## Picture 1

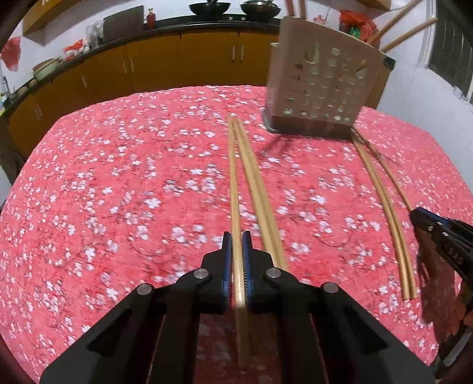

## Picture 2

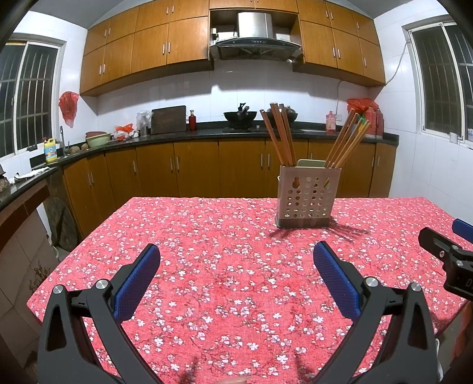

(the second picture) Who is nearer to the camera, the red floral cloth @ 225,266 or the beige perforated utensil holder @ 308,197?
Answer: red floral cloth
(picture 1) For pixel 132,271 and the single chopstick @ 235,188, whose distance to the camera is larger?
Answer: single chopstick @ 235,188
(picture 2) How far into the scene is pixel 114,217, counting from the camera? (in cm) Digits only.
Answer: 43.7
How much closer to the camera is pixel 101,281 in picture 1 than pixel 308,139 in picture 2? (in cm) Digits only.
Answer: 134.2
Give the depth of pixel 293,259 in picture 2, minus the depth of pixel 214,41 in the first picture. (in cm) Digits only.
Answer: -59.3
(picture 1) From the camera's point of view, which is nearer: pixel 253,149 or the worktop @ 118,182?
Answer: worktop @ 118,182
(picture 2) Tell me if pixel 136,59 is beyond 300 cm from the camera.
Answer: Nope.
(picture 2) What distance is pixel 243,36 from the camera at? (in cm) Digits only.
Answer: 120.8
